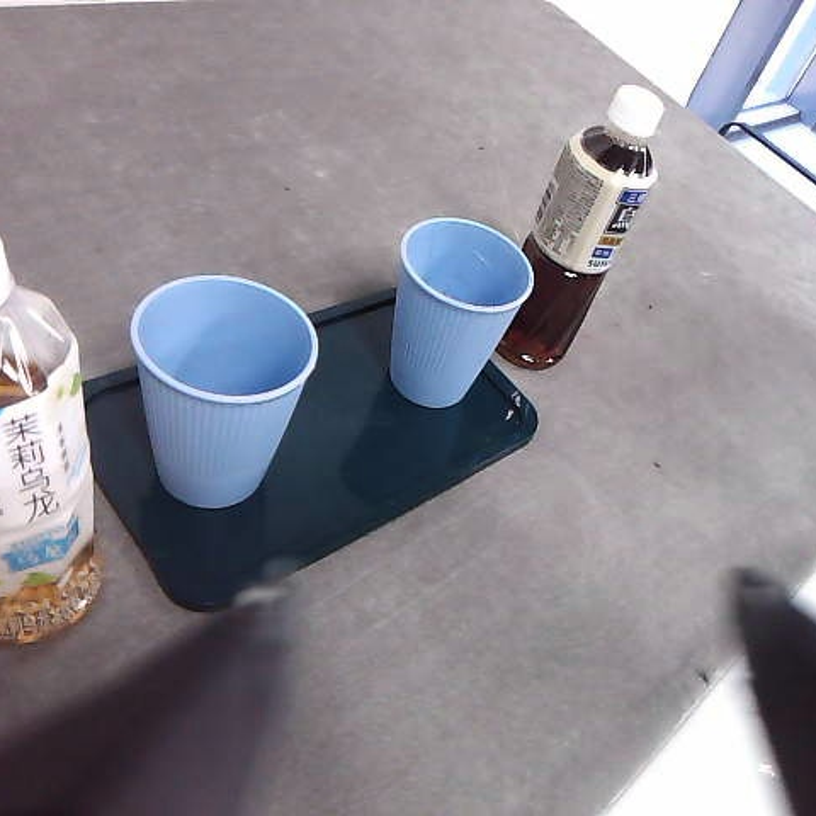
Query: Trimming the picture strip by strip from its top, does the bottle at x=29, y=573 survive longer than the cup?
[a] yes
[b] no
Result: a
Query: If a card slides sideways across the lens and the cup is still visible after the bottle at x=29, y=573 is hidden, which side did the card come from, right or left?
[a] right
[b] left
Result: b
Query: Picture a shutter sliding down over the image from the top. Which gets covered first: the cup or the bottle at x=29, y=573?
[a] the bottle
[b] the cup
Result: b
Query: Would a gripper nudging the cup straight to the image's closest side edge push it left or right?
[a] right
[b] left
Result: b
